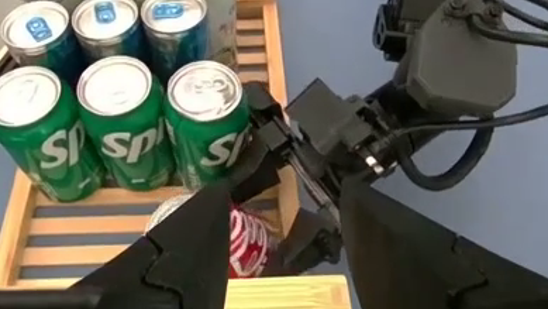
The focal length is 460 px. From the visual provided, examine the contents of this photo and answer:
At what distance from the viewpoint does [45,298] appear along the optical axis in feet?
0.116

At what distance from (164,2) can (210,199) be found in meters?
0.299

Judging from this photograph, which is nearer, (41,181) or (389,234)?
(389,234)

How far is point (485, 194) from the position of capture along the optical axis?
0.442 meters

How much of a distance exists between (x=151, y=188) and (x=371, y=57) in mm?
287

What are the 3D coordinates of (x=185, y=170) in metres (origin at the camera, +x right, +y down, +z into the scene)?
(-0.075, 0.012, 0.381)

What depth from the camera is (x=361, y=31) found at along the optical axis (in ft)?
1.789

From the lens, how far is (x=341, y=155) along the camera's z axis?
0.306 metres

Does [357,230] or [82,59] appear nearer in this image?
[357,230]

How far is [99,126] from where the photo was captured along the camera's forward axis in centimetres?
32.1

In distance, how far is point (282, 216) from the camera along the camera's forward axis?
403 mm

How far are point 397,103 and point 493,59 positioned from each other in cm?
6.3

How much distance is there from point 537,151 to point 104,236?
0.422 m

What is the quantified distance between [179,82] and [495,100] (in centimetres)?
20.7

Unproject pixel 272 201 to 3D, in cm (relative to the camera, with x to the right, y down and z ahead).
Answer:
(-0.2, 4.2, 42.2)

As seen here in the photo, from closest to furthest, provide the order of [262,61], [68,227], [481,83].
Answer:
[481,83] → [68,227] → [262,61]

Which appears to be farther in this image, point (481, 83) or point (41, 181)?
point (41, 181)

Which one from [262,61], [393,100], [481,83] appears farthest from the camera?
[262,61]

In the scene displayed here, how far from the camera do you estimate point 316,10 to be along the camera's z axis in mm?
561

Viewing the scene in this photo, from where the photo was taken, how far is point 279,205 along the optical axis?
416mm

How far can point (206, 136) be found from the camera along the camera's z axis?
32.9 centimetres

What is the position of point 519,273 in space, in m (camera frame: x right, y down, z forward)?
(0.034, 0.016, 0.067)

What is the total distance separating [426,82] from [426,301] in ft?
0.742
